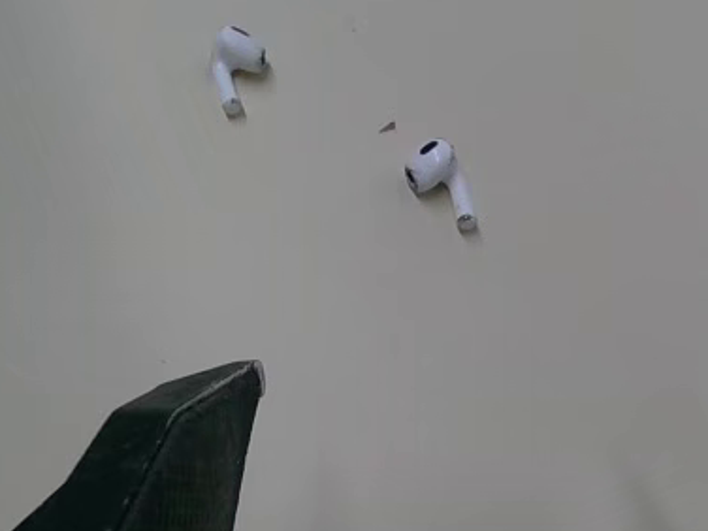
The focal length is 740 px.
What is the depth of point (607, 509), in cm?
18.1
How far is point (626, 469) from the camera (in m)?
0.186
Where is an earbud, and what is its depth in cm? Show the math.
Position in the image: (238, 53)
Edges: (218, 93), (250, 35)
Span in pixels = √((250 - 218)² + (93 - 35)²) = 66 px
Actual span ≈ 2.2 cm
Depth = focal length · actual span / span in pixels = 740 · 2.2 / 66 = 24.7 cm
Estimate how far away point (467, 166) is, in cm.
23.2
